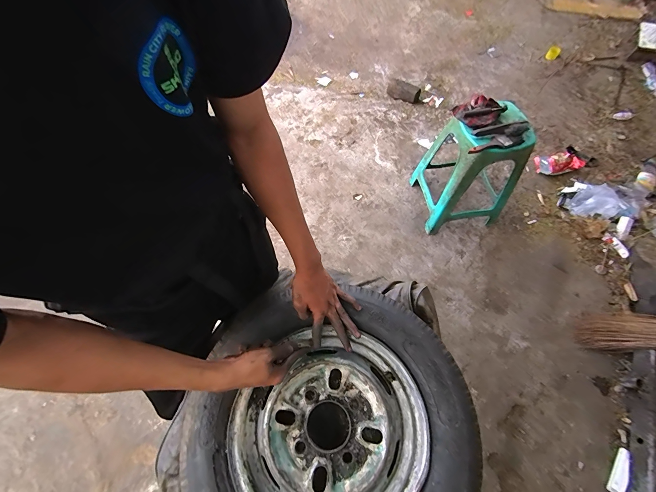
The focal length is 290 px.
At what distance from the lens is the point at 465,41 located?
226.1 centimetres

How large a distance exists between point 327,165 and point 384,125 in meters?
0.438

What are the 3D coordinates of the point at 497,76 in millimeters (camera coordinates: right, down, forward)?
(1218, -1218, 2110)

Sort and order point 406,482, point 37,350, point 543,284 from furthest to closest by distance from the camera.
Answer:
point 543,284 > point 406,482 > point 37,350

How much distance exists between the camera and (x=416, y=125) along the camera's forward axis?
1684 mm

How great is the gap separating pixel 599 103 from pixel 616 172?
0.524 meters

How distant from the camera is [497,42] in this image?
7.035 feet

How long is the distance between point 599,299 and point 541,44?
1783 mm

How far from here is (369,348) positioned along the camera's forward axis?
1.843 feet

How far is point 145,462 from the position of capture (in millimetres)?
1025

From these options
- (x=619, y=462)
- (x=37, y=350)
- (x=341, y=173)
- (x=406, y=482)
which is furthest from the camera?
(x=341, y=173)

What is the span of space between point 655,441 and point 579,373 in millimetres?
246

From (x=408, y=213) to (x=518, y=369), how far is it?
76.8cm

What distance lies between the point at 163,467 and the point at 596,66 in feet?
8.936

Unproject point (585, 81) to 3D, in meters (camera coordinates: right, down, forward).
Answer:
(1.590, -1.013, 1.816)

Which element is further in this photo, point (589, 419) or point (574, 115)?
point (574, 115)

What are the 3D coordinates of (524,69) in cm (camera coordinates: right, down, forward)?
(132.1, -118.7, 198.4)

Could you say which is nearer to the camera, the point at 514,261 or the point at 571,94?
the point at 514,261

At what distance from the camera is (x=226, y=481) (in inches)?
18.31

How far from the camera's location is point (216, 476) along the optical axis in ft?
1.530

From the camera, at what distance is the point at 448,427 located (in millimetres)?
479

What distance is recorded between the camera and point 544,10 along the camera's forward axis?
1.971m

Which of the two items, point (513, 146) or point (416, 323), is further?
point (513, 146)
